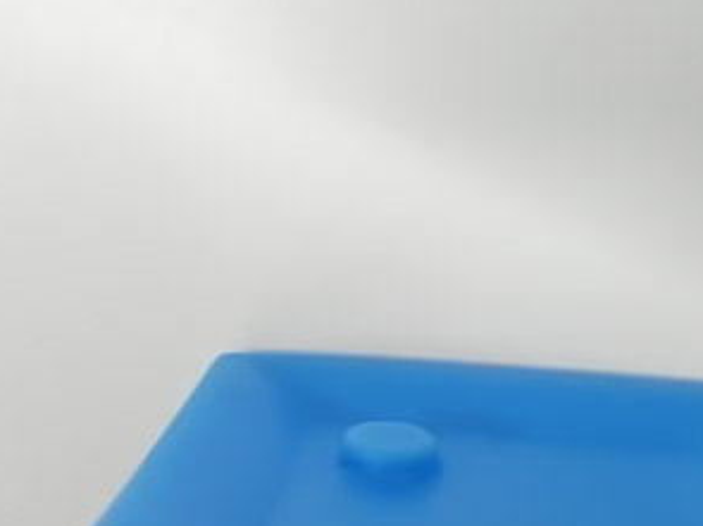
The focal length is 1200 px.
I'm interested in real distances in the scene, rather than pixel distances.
the point at [425, 470] / the point at [8, 251] distance: 1.9 inches
true distance the point at [56, 415] to the point at [677, 305]: 2.3 inches
front-most of the point at [56, 415], the point at [191, 501]: The point at [191, 501]
camera range to the point at [8, 251]: 4.6 inches
